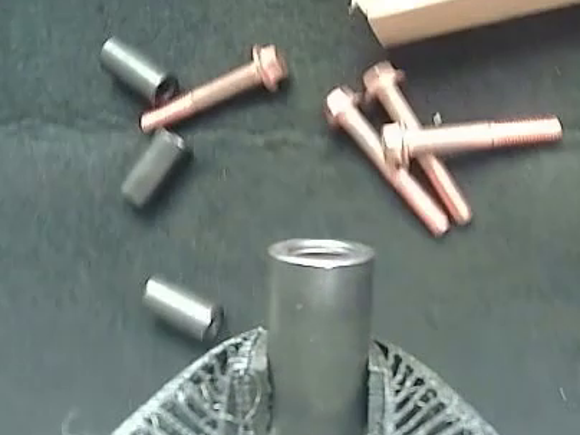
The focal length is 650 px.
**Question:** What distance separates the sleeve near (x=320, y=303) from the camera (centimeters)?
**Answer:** 11.3 cm

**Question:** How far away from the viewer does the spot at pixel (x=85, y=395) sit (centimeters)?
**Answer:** 33.3 cm

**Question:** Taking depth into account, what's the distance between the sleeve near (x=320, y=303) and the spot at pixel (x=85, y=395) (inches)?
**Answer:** 10.1 in

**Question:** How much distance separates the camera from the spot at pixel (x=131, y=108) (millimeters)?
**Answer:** 333 mm

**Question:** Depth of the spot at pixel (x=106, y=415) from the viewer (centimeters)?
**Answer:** 32.9 cm

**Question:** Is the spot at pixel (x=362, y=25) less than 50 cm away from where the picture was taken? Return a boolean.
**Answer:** true

